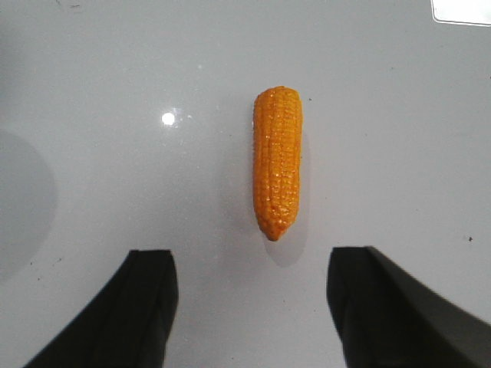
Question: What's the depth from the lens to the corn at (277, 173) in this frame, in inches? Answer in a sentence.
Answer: Measured from the camera, the corn at (277, 173) is 11.8 inches away.

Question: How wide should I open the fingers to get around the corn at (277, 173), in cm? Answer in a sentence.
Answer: In reality, the corn at (277, 173) is 3.9 centimeters wide.

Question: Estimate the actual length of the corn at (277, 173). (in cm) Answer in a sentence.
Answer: Along its longest axis, the corn at (277, 173) measures 13.2 centimeters.

